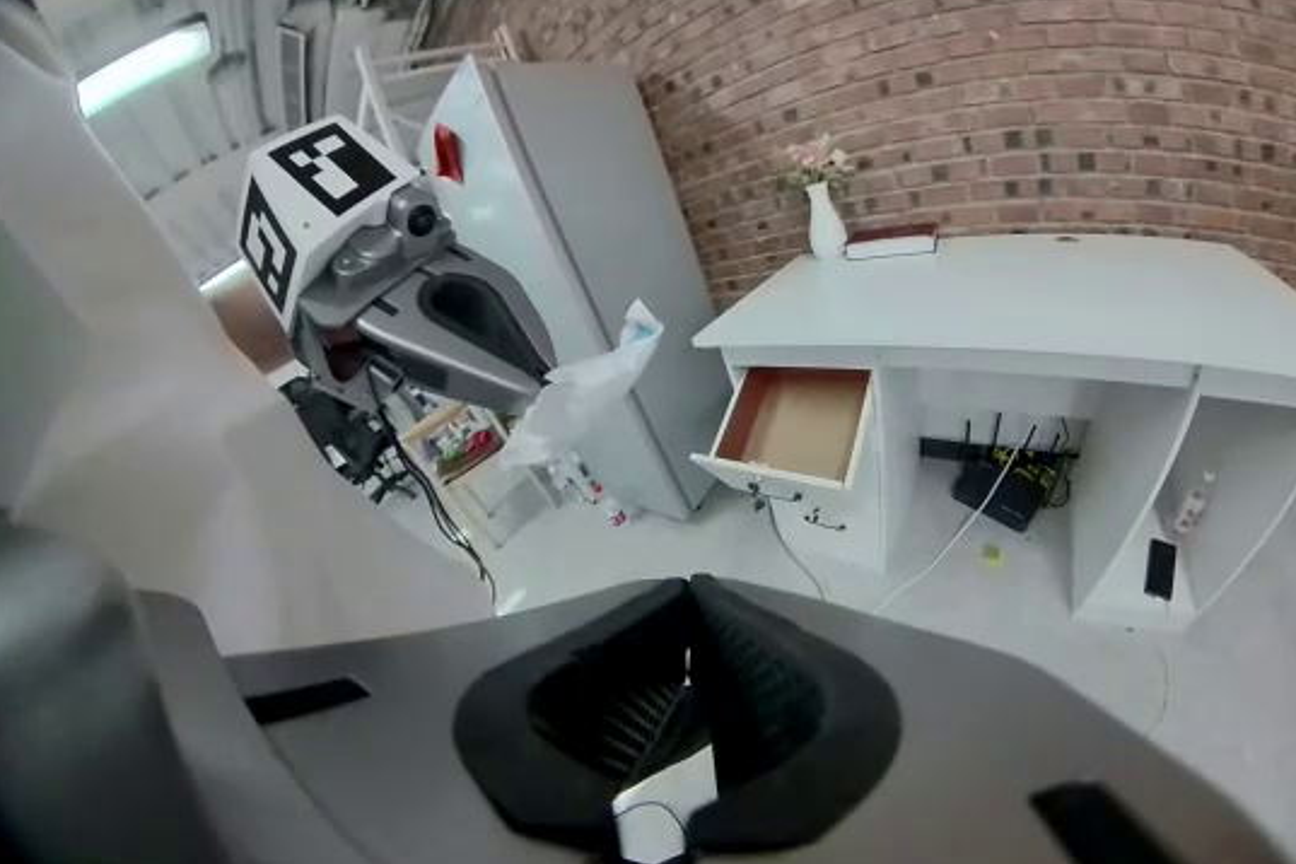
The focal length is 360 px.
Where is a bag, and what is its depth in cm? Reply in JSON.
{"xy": [587, 392], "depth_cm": 19.0}
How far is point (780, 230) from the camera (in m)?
1.285
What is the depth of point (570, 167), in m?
1.003
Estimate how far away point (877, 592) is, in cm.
97.9
